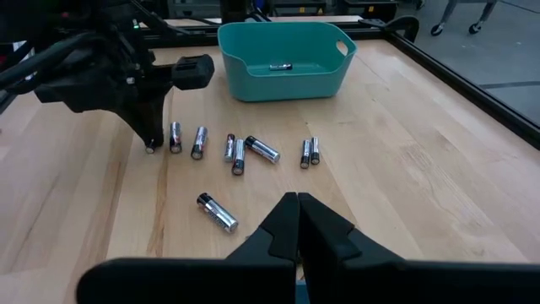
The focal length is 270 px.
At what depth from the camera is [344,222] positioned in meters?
0.077

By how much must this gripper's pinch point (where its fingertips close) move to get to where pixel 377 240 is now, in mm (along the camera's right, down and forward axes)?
(90, 64, 150)

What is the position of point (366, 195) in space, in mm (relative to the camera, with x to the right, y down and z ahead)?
(104, 46, 300)

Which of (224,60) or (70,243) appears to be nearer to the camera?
(70,243)

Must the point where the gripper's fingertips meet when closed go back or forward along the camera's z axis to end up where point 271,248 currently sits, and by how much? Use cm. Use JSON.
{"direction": "back", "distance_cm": 4.8}

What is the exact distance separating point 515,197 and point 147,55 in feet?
1.433

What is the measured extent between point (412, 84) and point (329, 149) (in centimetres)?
26.1

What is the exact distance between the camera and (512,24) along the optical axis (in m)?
3.618

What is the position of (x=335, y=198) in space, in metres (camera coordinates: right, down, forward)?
(0.068, 0.048, 0.294)

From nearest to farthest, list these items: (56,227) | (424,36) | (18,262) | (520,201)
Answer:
(18,262) → (56,227) → (520,201) → (424,36)

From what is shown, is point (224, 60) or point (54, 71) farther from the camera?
point (224, 60)

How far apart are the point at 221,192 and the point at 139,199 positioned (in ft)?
0.275

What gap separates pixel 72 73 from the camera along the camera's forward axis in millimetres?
235

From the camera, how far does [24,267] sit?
0.226 metres

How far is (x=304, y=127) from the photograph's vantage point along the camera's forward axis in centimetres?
38.7

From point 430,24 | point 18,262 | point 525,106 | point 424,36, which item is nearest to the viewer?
point 18,262

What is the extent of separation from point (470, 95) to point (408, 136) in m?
0.184

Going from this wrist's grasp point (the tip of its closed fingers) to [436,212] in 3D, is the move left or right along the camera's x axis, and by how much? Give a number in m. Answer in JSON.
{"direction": "right", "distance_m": 0.163}

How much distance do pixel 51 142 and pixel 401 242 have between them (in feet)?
1.381

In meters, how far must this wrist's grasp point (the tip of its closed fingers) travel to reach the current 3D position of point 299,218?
0.029

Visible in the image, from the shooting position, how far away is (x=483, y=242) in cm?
26.2

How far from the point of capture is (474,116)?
0.430 meters

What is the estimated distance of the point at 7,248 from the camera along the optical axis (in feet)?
0.776

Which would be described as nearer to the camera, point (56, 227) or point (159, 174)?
point (56, 227)

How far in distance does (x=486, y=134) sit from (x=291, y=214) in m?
0.438

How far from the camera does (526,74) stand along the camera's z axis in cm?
253.7

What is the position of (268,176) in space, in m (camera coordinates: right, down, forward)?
(-0.004, 0.026, 0.314)
